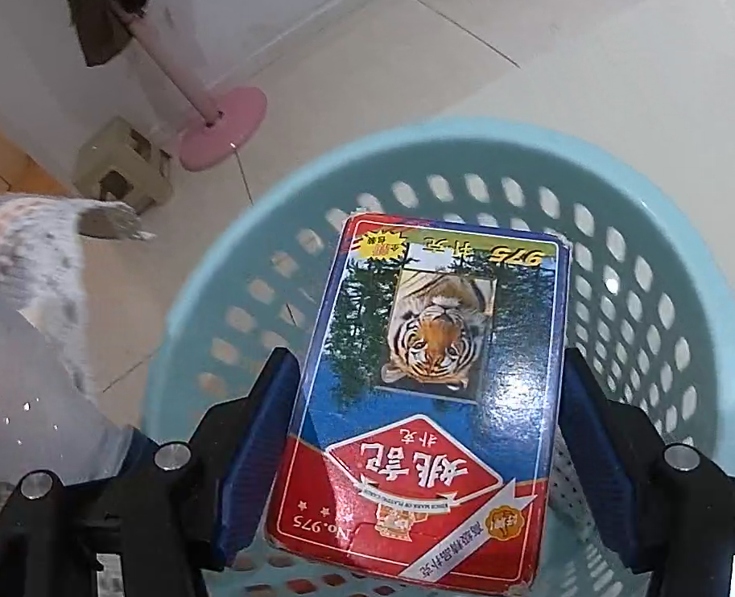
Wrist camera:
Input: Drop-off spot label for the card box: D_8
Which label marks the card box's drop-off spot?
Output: The drop-off spot is labelled D_8.
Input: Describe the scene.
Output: A black gripper holds a red and blue playing card box over a light blue plastic basket with holes in its sides. Behind it are a tiled floor, a pink round stand base and a small beige stool. Some whitish fabric is visible at the left.
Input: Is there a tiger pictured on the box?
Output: Yes, there's a tiger.
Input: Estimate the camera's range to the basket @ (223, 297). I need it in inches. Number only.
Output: 10.6
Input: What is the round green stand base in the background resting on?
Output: The base is pink; it's on the tiled floor.
